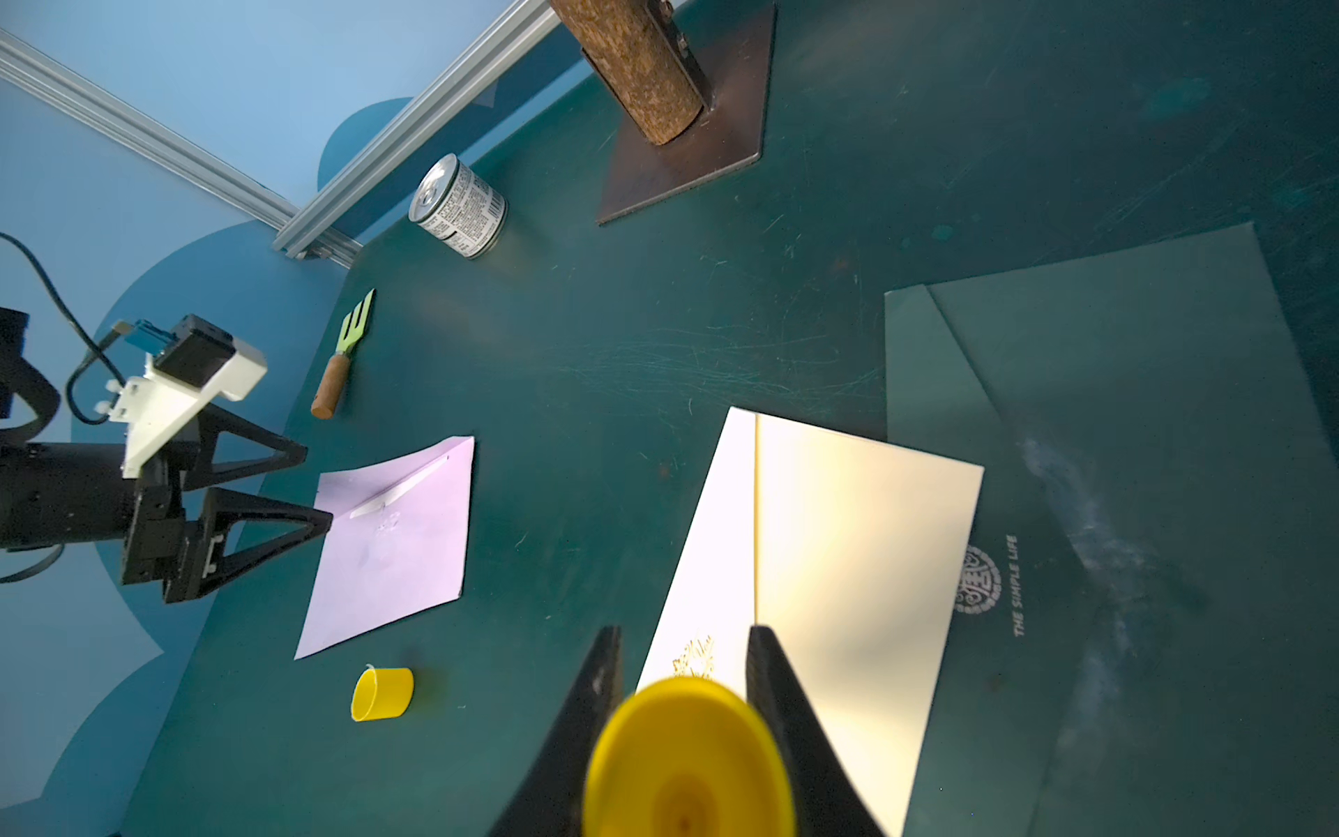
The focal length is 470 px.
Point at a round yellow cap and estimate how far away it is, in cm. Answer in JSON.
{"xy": [382, 692], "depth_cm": 29.7}
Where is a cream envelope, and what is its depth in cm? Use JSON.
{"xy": [856, 565], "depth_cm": 18.6}
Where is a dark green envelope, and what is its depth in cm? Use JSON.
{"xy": [1160, 435], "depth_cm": 15.1}
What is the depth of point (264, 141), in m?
0.634
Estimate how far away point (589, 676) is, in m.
0.086
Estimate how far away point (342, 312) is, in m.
0.699
